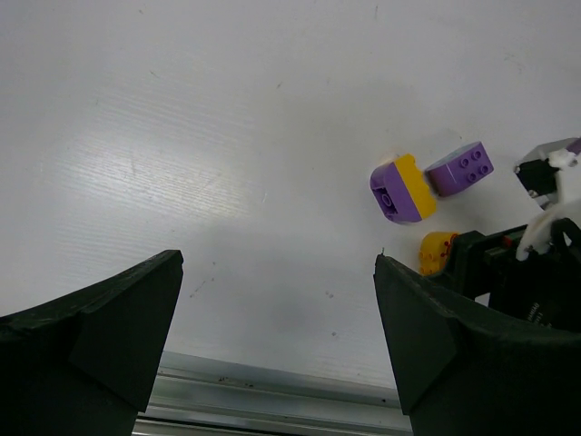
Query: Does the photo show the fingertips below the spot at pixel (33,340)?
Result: No.
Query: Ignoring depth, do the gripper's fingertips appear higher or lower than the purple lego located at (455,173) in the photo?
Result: In the photo, the gripper's fingertips appear lower than the purple lego located at (455,173).
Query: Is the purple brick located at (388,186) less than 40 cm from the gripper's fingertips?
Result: yes
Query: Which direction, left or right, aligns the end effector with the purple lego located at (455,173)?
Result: I'm going with right.
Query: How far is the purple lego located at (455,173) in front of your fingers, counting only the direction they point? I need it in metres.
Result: Roughly 0.174 m.
